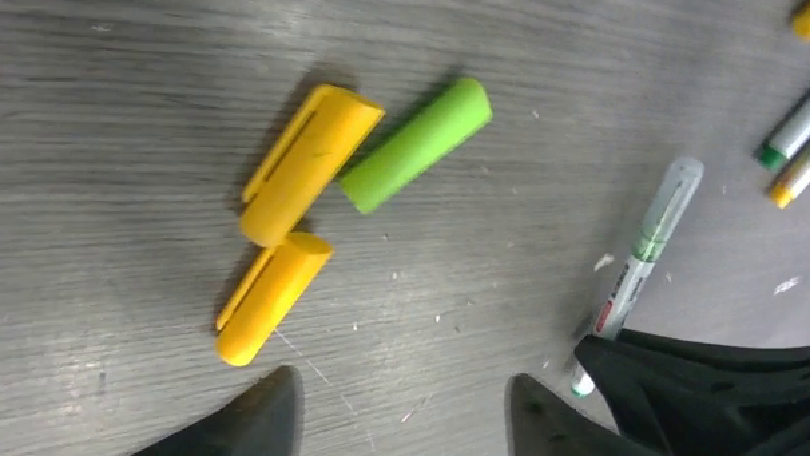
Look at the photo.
<question>How far apart sideways are the gripper tips and the pen at (683, 174), and in what direction?
[A] left 11.0 centimeters
[B] right 11.0 centimeters</question>
<answer>[B]</answer>
<question>Estimate the left/right move needed to align the gripper with the yellow cap at (290, 262).
[A] left 2.8 centimeters
[B] right 2.8 centimeters</question>
<answer>[A]</answer>
<question>How much more forward travel do the fingers need to be level with the yellow cap at (290, 262)?
[A] 1.9 centimeters
[B] 3.4 centimeters</question>
<answer>[A]</answer>
